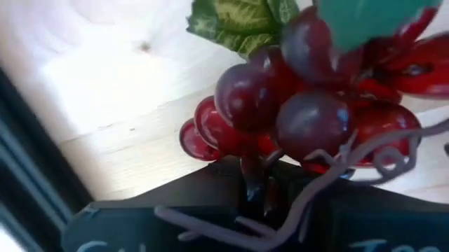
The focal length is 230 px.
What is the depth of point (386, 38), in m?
0.064
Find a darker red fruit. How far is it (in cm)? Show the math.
Location: (326, 66)
Edge pixels: (288, 23), (351, 82)
Size in pixels = sqrt((351 - 288)**2 + (82 - 23)**2) = 86 px
Actual size ~ 2.7 cm
Distance = focal length * actual size / size in pixels = 230 * 2.7 / 86 = 7.2 cm
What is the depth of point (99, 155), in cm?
14.6
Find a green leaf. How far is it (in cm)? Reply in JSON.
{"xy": [240, 24], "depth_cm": 8.1}
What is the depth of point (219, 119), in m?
0.091
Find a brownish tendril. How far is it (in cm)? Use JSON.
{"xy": [197, 227], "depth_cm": 4.1}
